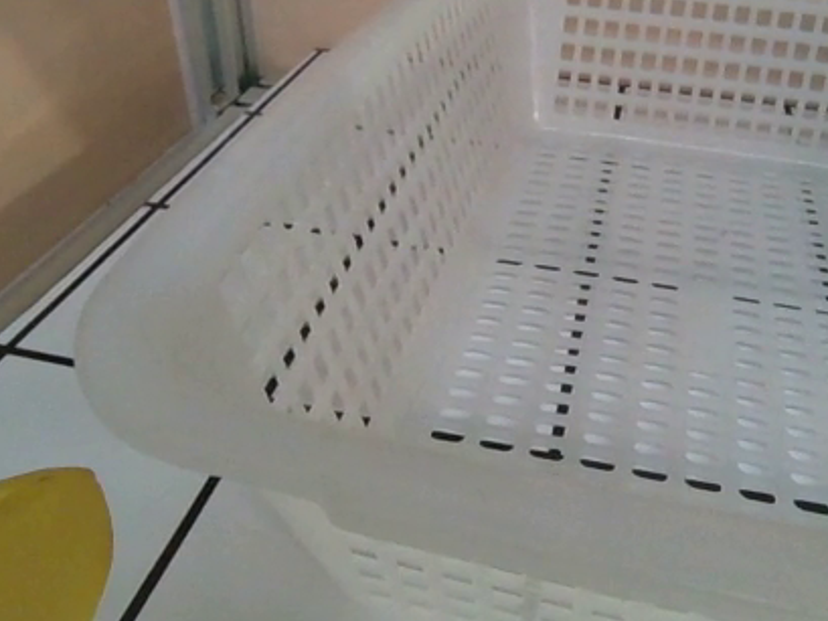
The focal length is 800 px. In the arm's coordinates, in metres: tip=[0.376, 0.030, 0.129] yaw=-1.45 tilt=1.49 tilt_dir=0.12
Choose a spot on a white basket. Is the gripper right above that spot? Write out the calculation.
White basket: at (695, 278)
Where the gripper would land: below the picture
Gap right in the picture ~ 0.085 m
Gap up in the picture ~ 0.204 m
Picture right, in the arm's axes = (cos(yaw), sin(yaw)) = (cos(-1.45), sin(-1.45)) = (0.121, -0.993)
Picture up, in the arm's axes = (-sin(yaw), cos(yaw)) = (0.993, 0.121)
Move = gap right * picture right + gap up * picture up = 0.085 * (0.121, -0.993) + 0.204 * (0.993, 0.121) = (0.213, -0.060) m
Target = tip + move = (0.376, 0.030) + (0.213, -0.060) = (0.589, -0.030) m
Distance to move = sqrt(0.213**2 + (-0.060)**2) = 0.221 m
Lined up (within 0.02 m)? 0.221 >= 0.02, so no
